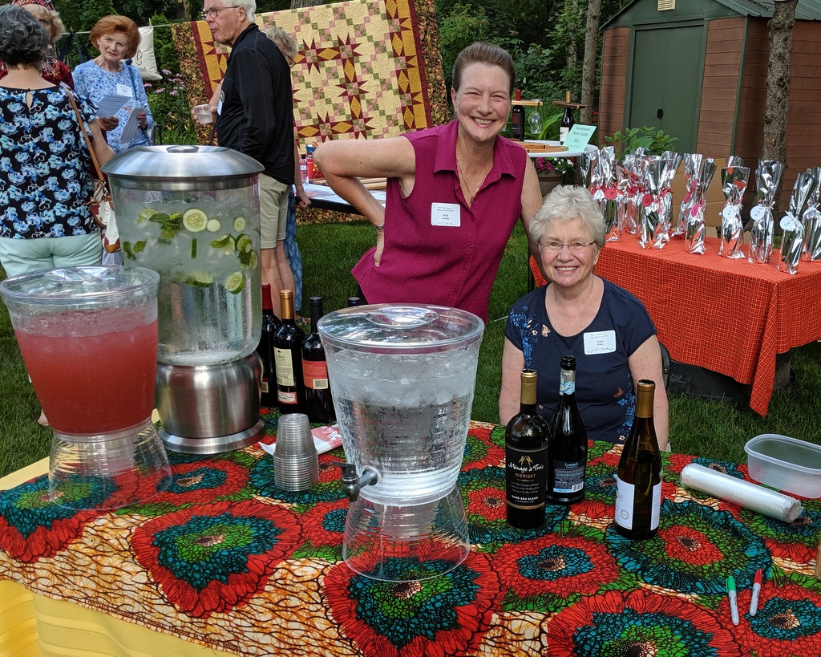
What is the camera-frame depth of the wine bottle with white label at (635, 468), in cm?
131.2
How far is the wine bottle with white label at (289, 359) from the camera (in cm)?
179.8
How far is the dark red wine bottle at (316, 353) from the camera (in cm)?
179.8
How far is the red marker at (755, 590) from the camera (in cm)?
114.4
